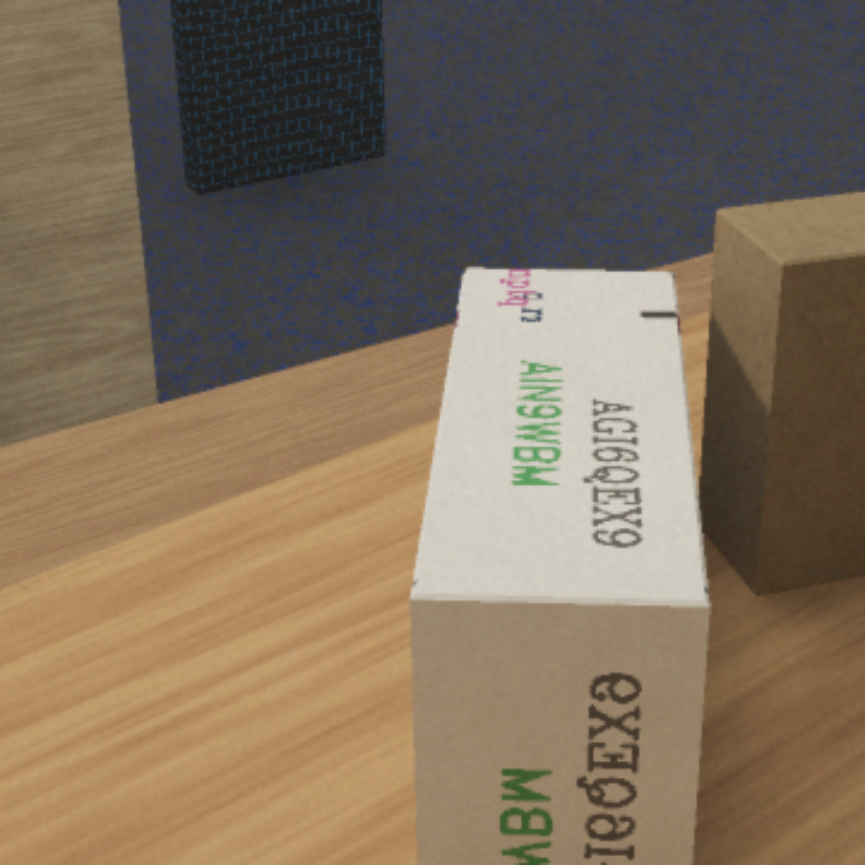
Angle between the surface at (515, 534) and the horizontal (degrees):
0
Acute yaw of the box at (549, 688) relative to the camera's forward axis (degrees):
5
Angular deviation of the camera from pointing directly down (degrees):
62
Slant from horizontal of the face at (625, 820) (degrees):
90
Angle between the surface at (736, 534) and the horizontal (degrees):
90
